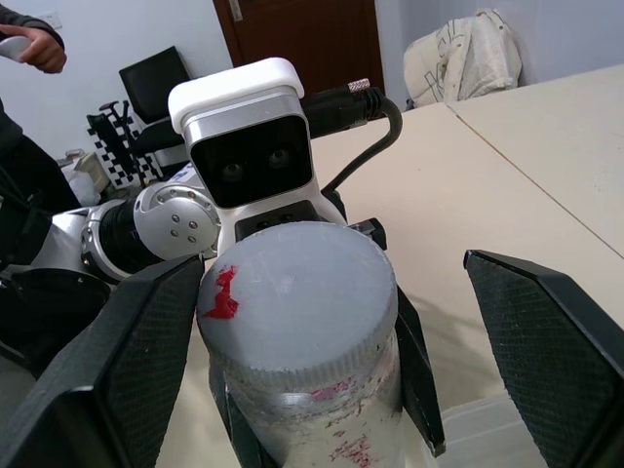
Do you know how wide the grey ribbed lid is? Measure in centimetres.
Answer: 4.5
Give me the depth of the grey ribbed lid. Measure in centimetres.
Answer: 8.7
